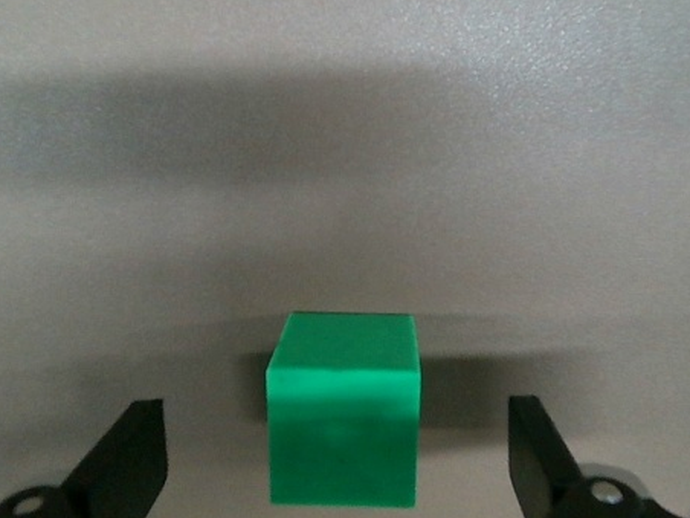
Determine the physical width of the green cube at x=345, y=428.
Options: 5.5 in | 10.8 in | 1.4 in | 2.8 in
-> 1.4 in
